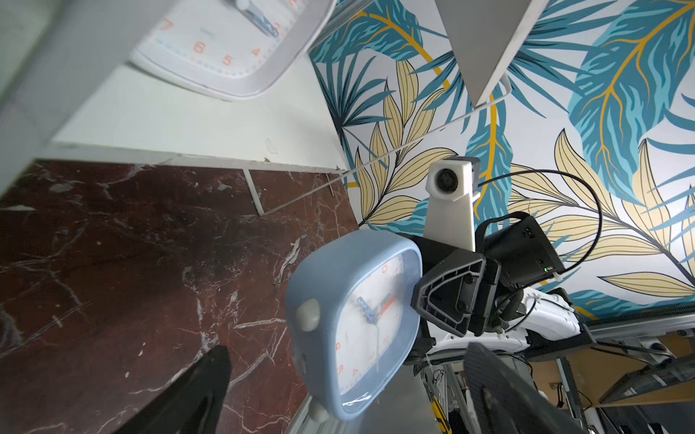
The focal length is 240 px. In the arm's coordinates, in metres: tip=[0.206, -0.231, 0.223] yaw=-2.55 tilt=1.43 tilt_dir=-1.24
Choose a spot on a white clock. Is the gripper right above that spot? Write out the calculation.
White clock: at (220, 47)
Where the gripper would land: (80, 410)
Gap right in the image ≈ -0.096 m (measured parallel to the ground, though from here the point appears right of the landing spot)
Gap up in the image ≈ 0.110 m
Image right, in the arm's axes = (cos(yaw), sin(yaw)) = (cos(-2.55), sin(-2.55)) = (-0.830, -0.558)
Image up, in the arm's axes = (-sin(yaw), cos(yaw)) = (0.558, -0.830)
Move = gap right × image right + gap up × image up = -0.096 × (-0.830, -0.558) + 0.110 × (0.558, -0.830) = (0.141, -0.038) m
Target = tip + move = (0.206, -0.231) + (0.141, -0.038) = (0.347, -0.269) m
Length of the move = √(0.141² + (-0.038)²) = 0.146 m
Lined up (within 0.02 m)? 0.146 ≥ 0.02, so no
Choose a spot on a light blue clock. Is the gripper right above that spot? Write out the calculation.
Light blue clock: at (353, 321)
Where the gripper would land: (80, 410)
Gap right in the image ≈ 0.028 m
Gap up in the image ≈ 0.025 m
Image right, in the arm's axes = (cos(yaw), sin(yaw)) = (cos(-2.55), sin(-2.55)) = (-0.830, -0.558)
Image up, in the arm's axes = (-sin(yaw), cos(yaw)) = (0.558, -0.830)
Move = gap right × image right + gap up × image up = 0.028 × (-0.830, -0.558) + 0.025 × (0.558, -0.830) = (-0.009, -0.036) m
Target = tip + move = (0.206, -0.231) + (-0.009, -0.036) = (0.197, -0.267) m
Length of the move = √((-0.009)² + (-0.036)²) = 0.037 m
Lined up (within 0.02 m)? 0.037 ≥ 0.02, so no
